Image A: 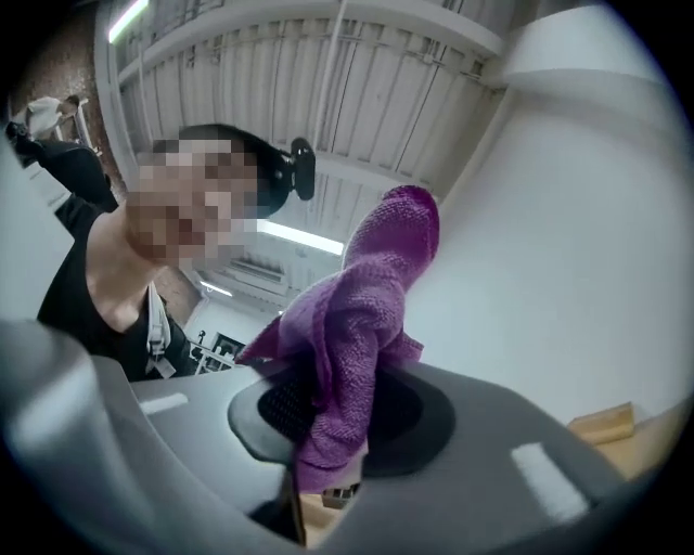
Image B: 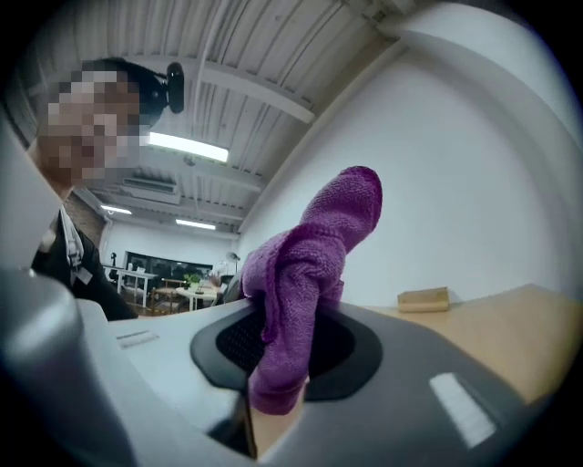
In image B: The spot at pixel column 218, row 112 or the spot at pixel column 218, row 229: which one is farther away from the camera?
I think the spot at pixel column 218, row 229.
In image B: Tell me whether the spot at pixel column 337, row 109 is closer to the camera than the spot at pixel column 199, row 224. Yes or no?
yes
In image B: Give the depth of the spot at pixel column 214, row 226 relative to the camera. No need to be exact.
Approximately 3.9 meters.
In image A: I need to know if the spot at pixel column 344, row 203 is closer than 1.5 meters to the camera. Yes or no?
no
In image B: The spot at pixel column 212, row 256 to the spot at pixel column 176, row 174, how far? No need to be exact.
My estimate is 2.5 meters.
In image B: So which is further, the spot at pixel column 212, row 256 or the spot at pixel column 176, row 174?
I think the spot at pixel column 212, row 256.
